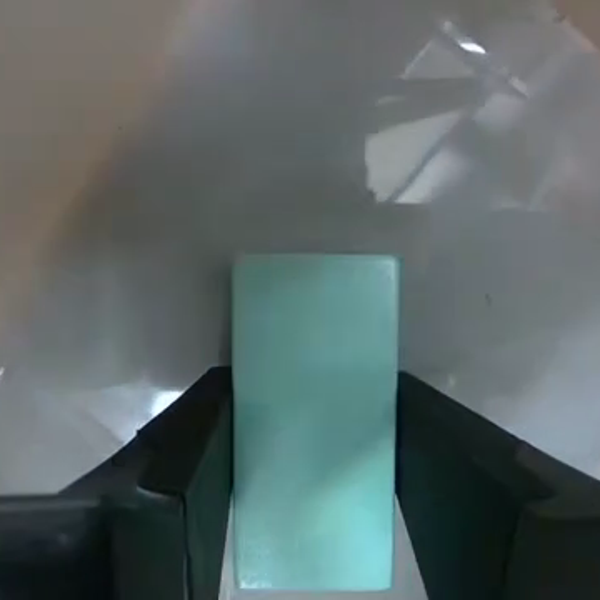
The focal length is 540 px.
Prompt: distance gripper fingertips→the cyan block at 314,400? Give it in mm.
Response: 15

